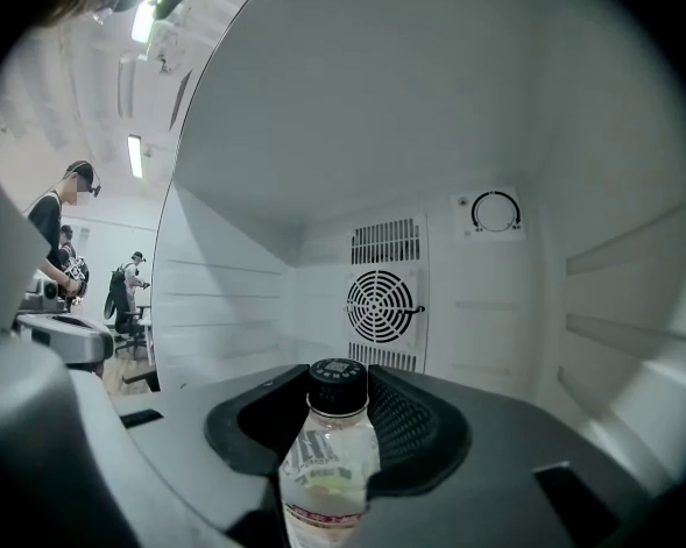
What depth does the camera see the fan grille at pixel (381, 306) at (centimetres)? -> 19.3
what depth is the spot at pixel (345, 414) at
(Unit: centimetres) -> 8.3
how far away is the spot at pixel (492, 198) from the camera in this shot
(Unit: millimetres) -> 135
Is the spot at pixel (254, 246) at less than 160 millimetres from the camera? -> nope
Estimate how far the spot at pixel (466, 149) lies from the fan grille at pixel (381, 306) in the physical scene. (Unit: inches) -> 6.7
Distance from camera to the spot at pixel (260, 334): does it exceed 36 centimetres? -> nope
